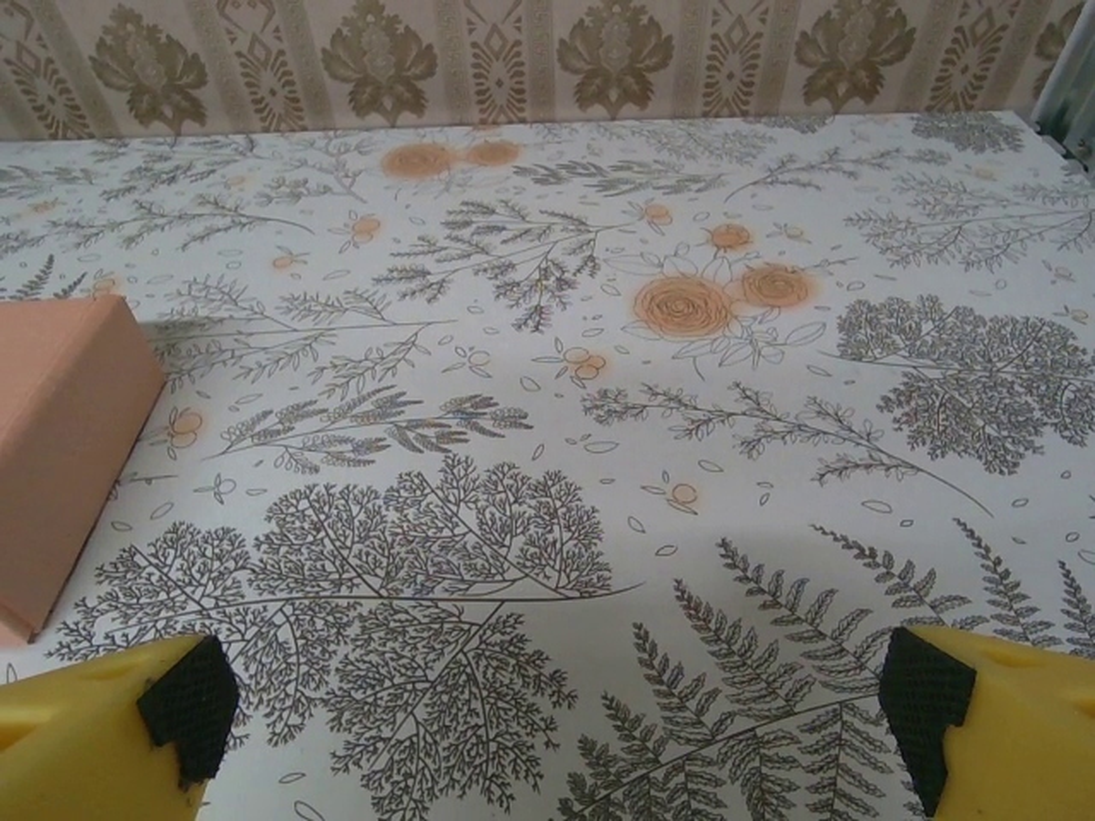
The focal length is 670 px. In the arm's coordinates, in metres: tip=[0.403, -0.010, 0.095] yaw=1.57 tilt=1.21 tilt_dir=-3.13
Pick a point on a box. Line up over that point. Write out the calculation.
Box: pixel (81, 377)
Going straight down, the gripper lands at: (572, 814)
Gap right in the picture ≈ -0.148 m
Gap up in the picture ≈ 0.113 m
Picture right, in the arm's axes = (cos(yaw), sin(yaw)) = (cos(1.57), sin(1.57)) = (0.001, 1.000)
Picture up, in the arm's axes = (-sin(yaw), cos(yaw)) = (-1.000, 0.001)
Move = gap right × picture right + gap up × picture up = -0.148 × (0.001, 1.000) + 0.113 × (-1.000, 0.001) = (-0.113, -0.148) m
Target = tip + move = (0.403, -0.010) + (-0.113, -0.148) = (0.290, -0.158) m
Distance to move = √((-0.113)² + (-0.148)²) = 0.186 m
Lined up before the move (within 0.02 m)? 0.186 ≥ 0.02, so no
